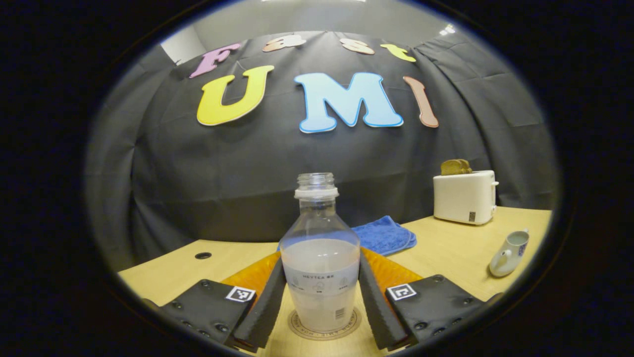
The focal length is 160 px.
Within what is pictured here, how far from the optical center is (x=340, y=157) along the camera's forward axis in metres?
0.503

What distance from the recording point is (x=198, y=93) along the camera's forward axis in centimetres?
46.2

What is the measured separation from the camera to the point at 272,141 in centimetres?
48.7

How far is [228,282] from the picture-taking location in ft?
0.232

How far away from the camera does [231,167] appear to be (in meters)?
0.473

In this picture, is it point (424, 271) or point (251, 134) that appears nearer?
point (424, 271)

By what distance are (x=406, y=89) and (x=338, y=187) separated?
629 millimetres

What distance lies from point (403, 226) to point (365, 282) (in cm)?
51.0

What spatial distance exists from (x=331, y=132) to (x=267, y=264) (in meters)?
0.481

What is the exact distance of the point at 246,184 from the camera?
47.7 centimetres

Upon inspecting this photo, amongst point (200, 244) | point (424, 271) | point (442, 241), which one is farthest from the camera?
point (200, 244)

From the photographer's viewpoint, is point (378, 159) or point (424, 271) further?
point (378, 159)

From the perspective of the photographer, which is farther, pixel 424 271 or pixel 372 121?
pixel 372 121

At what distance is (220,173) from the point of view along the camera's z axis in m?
0.469

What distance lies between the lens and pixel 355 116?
511 mm

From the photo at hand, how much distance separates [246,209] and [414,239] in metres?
0.517

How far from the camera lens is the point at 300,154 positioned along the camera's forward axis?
0.493 m

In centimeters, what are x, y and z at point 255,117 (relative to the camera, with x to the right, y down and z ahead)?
(-21.6, -25.2, 48.3)

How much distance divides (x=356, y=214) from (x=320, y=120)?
38.1 cm

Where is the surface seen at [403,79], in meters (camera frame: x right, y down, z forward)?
(0.431, -0.579, 0.547)

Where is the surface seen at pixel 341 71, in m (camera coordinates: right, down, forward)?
(0.102, -0.528, 0.517)

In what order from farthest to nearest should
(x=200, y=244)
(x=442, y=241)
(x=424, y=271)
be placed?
1. (x=200, y=244)
2. (x=442, y=241)
3. (x=424, y=271)

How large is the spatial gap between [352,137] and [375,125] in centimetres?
10.7
